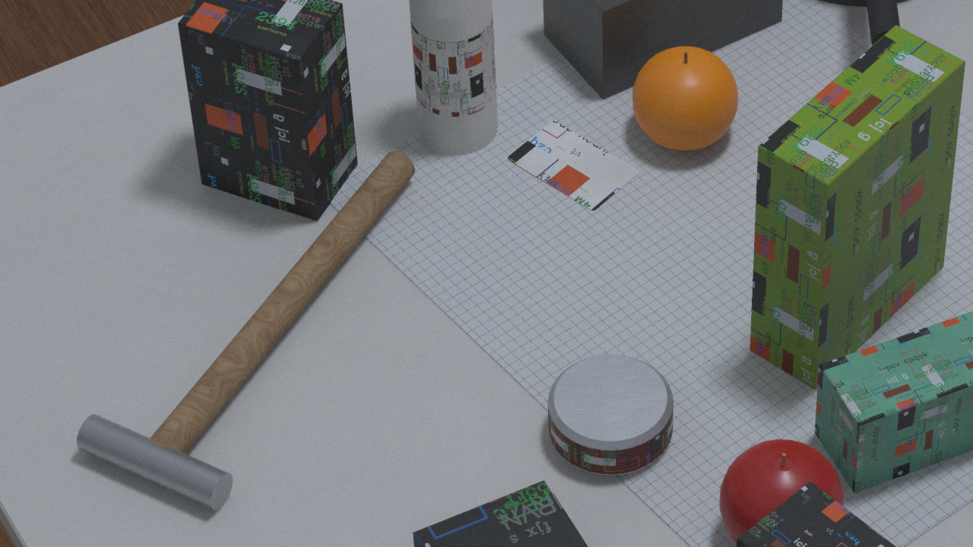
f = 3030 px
The direct distance between the box at (x=270, y=99) and the card at (x=573, y=165) works out to 24 centimetres.
The depth at the hammer at (x=242, y=355) is 211 centimetres.
Taking depth into account, the spot at pixel (x=417, y=527) and the hammer at (x=242, y=355) are 18 centimetres apart.
The spot at pixel (x=651, y=412) and the spot at pixel (x=346, y=151) sit about 34 centimetres from each other.
The box at (x=270, y=99) lies at roughly 215 centimetres from the camera.
Measured from the camera, the card at (x=573, y=165) is 226 centimetres away.
